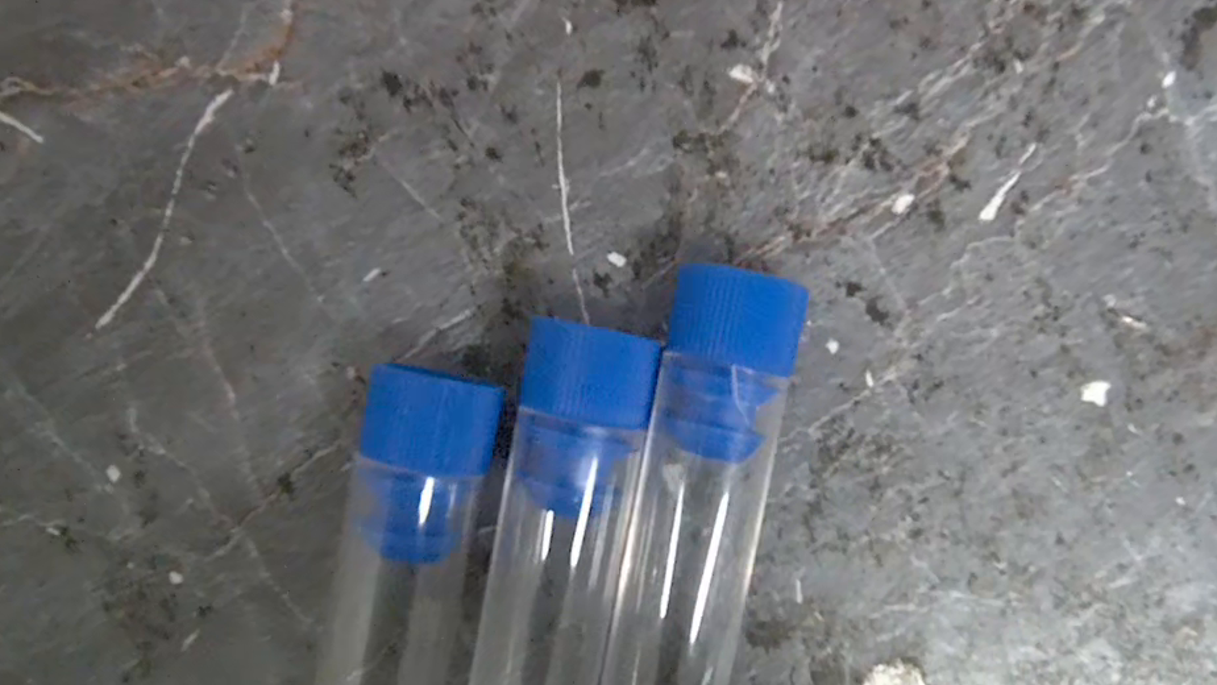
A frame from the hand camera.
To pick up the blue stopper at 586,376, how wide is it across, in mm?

Something like 14 mm.

